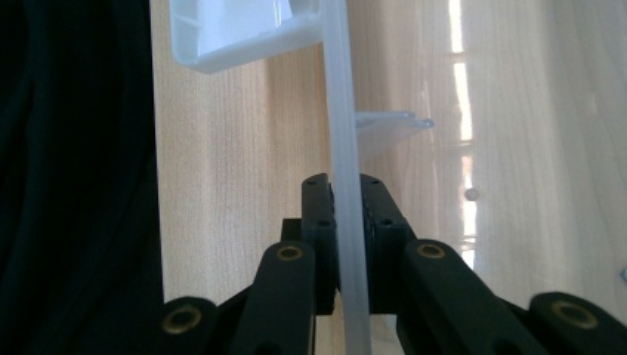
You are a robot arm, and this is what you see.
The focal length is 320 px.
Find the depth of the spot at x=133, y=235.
215 mm
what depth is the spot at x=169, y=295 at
160 mm
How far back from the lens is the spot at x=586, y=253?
161 mm
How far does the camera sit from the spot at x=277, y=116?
163 mm
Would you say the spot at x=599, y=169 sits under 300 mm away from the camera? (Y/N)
Y
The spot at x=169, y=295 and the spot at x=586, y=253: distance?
211 mm
